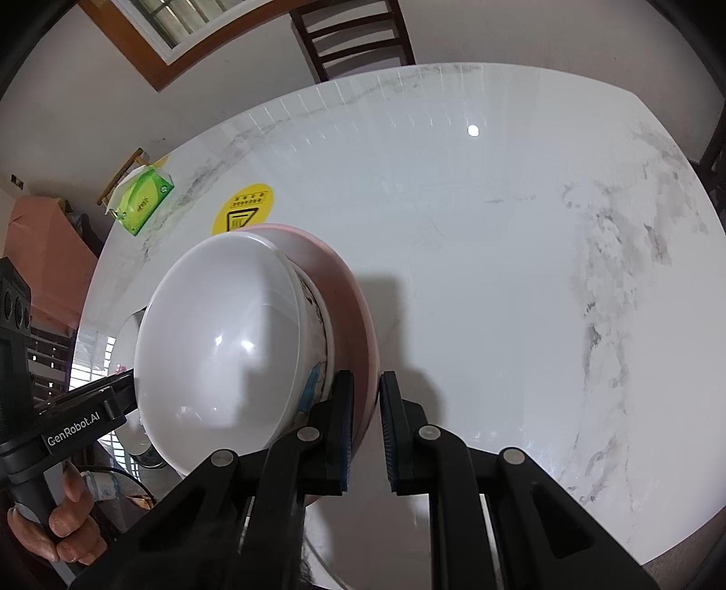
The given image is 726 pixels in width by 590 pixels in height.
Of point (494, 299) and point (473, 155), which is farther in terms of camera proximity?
point (473, 155)

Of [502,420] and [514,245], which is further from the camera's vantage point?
[514,245]

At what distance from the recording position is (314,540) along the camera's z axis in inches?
6.64

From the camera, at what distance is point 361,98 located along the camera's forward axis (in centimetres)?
34.1

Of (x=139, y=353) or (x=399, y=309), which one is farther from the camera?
(x=399, y=309)

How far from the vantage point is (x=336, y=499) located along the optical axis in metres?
0.177

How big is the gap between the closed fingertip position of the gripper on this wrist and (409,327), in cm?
8.9

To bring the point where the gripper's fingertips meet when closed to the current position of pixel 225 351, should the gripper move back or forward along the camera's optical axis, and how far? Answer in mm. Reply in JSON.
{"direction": "forward", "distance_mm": 26}

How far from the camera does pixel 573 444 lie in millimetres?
141

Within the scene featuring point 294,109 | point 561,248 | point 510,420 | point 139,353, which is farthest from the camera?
point 294,109

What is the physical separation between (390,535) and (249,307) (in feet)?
0.625

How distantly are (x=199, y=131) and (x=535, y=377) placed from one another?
1.506m

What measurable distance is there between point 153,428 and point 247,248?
0.354ft

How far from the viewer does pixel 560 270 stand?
0.606 feet

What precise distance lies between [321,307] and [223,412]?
0.094 m

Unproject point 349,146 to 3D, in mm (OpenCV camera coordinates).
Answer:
(-15, -199, 301)

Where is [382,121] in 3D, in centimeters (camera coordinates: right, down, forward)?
(2.7, -24.2, 30.4)

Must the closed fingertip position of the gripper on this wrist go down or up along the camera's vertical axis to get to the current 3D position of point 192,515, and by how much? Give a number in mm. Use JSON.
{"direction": "down", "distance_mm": 17}

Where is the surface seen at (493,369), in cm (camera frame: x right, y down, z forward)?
(9.3, 4.3, 17.9)

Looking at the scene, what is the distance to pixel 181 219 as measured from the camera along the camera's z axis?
37.1 centimetres

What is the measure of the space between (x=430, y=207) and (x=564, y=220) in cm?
12.9

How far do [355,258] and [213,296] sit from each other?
0.130 meters

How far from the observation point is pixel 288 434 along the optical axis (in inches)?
3.01

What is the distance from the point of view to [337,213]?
266mm

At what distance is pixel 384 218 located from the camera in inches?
9.77

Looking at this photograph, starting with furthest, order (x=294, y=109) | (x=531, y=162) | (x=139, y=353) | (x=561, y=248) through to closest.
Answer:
(x=294, y=109) → (x=531, y=162) → (x=561, y=248) → (x=139, y=353)

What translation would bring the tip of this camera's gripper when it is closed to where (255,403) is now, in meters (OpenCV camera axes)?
(-0.062, 0.018, 0.017)
